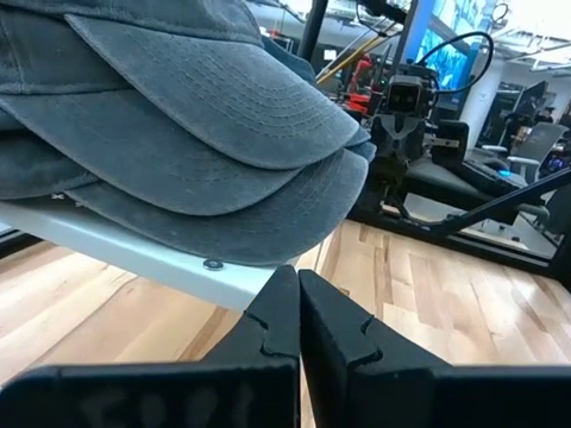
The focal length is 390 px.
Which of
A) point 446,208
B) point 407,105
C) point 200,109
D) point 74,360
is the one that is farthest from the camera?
point 446,208

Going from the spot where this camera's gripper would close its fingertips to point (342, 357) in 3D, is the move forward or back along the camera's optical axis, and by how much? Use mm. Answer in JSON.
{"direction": "back", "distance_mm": 46}

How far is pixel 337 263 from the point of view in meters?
0.543

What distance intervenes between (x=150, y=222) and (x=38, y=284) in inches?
11.19

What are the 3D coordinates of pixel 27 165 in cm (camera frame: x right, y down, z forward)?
(-12.7, -2.4, 18.3)

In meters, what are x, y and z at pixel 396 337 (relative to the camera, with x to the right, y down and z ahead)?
(0.019, 0.021, 0.067)

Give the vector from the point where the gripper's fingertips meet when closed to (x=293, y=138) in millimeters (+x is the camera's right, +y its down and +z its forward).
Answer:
(-1, -57, 81)

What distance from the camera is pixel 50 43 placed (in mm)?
173

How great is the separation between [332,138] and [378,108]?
42.2 cm

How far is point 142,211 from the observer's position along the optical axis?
0.186 metres

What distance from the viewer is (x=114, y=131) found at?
0.182 meters

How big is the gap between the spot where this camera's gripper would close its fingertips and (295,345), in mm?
45

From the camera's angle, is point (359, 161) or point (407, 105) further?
point (407, 105)

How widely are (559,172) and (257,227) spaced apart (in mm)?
657

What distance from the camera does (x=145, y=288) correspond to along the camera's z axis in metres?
0.417

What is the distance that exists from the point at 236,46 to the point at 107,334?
28.5 centimetres

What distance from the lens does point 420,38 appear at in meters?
0.927

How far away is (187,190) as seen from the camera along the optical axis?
0.597 ft

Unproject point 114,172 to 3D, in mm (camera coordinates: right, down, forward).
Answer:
(-81, -19, 178)

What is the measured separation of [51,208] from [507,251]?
0.725 metres

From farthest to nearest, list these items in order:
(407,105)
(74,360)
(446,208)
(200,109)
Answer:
(446,208) → (407,105) → (74,360) → (200,109)

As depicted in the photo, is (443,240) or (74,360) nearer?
(74,360)

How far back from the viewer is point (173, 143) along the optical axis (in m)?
0.187

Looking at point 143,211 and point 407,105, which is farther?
point 407,105

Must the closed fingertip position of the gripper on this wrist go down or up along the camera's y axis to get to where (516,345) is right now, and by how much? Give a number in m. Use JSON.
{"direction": "down", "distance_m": 0.138}

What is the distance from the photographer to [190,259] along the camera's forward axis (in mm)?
183

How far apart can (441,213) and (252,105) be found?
73.3 centimetres
